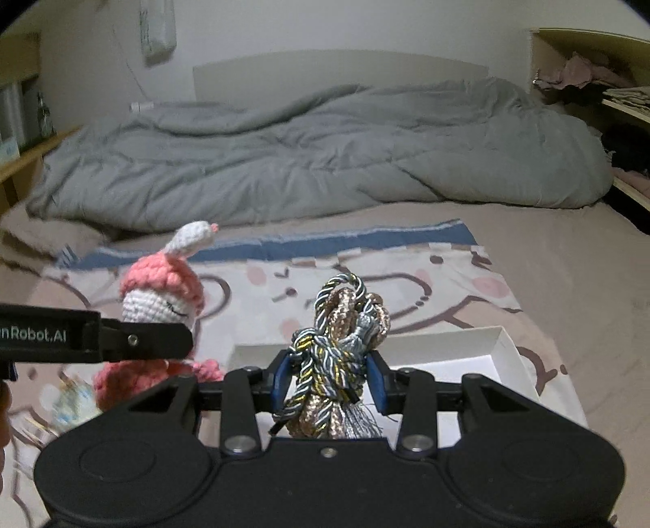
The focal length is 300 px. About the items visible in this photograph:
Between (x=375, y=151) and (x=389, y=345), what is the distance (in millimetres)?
514

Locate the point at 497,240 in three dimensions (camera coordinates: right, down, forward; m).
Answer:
(0.342, -0.086, 0.556)

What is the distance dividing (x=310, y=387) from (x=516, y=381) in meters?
0.269

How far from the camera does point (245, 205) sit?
25.89 inches

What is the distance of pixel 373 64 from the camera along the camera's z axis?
914 mm

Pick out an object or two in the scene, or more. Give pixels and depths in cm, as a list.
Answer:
- printed blanket [447, 284]: 44.2 cm

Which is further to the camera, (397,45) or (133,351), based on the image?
(397,45)

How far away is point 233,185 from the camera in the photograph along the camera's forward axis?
65.1 cm

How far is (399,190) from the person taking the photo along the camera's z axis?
676mm

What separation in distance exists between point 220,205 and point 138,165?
0.986 ft

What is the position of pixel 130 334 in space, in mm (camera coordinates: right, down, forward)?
(-81, 21, 101)

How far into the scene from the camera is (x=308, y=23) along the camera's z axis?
80.0 cm

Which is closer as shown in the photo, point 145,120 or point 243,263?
point 243,263

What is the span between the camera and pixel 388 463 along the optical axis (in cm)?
5.0

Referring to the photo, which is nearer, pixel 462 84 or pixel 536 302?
pixel 536 302

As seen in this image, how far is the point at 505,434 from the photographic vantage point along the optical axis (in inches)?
2.07

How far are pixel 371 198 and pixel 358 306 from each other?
1.909ft

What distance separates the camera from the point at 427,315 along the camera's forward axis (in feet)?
1.315
